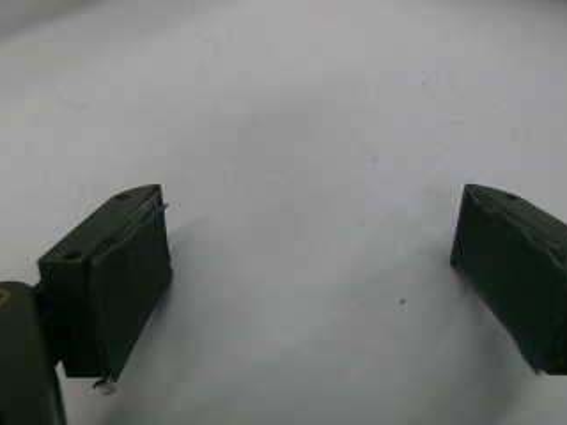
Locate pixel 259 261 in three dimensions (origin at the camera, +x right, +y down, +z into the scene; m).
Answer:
(-0.007, 0.013, 0.106)

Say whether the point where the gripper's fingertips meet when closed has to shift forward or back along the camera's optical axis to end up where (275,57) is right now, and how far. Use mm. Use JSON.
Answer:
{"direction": "forward", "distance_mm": 28}

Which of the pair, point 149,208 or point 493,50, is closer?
point 149,208

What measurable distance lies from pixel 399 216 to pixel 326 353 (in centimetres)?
4.4

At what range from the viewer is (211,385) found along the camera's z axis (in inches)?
3.63

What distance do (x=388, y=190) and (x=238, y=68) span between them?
6.9cm

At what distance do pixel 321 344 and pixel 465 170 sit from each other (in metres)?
0.07

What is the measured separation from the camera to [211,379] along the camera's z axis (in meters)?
0.09

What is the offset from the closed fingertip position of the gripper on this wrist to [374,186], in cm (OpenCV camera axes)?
(1.7, -1.0, 0.5)

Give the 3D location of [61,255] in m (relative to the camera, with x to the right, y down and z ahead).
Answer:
(-0.036, 0.007, 0.063)

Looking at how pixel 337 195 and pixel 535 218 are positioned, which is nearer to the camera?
pixel 535 218

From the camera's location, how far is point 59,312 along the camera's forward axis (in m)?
0.06

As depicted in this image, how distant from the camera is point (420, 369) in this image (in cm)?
9.3

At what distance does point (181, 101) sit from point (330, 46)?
0.191 feet

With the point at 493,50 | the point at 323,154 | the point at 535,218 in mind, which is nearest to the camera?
the point at 535,218

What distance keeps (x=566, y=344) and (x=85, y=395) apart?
0.10 m

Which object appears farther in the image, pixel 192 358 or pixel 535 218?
pixel 192 358

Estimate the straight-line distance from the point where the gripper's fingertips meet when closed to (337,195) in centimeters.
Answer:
0.9

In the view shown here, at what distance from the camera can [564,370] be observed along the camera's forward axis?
6.6cm

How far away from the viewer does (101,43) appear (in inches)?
5.63

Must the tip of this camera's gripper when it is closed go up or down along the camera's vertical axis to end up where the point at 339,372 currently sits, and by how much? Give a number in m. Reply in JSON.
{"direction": "down", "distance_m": 0.037}

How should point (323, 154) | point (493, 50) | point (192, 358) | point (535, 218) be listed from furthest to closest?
point (493, 50) > point (323, 154) > point (192, 358) > point (535, 218)

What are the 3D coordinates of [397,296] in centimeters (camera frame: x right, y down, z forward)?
(3.0, 2.2, 10.1)

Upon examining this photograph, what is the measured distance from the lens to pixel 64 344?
65 mm

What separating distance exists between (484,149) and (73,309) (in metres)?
0.12

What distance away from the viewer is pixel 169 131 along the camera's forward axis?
0.12 meters

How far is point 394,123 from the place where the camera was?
0.415 ft
